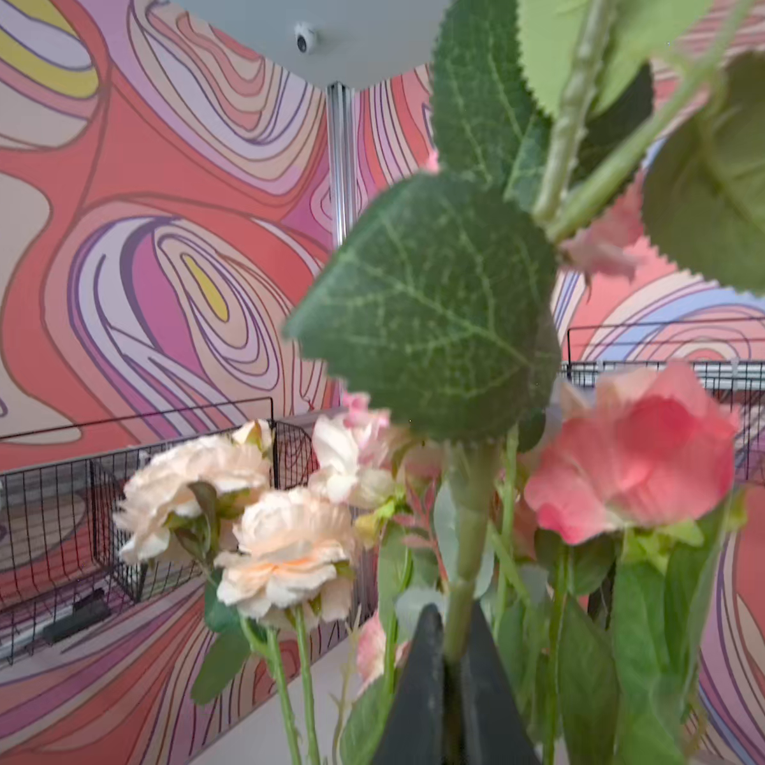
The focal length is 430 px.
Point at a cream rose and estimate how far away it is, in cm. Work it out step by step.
Location: (293, 530)
Opposite edges: (215, 561), (353, 553)
Size in the image = √((353 - 215)² + (561 - 553)²) = 138 px
Real size ≈ 6.7 cm
Distance = focal length × real size / size in the image = 430 × 6.7 / 138 = 20.9 cm
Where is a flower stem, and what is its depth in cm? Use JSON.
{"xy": [268, 651], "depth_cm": 21.5}
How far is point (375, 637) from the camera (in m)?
0.200
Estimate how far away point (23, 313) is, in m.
0.463
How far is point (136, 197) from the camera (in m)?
0.548
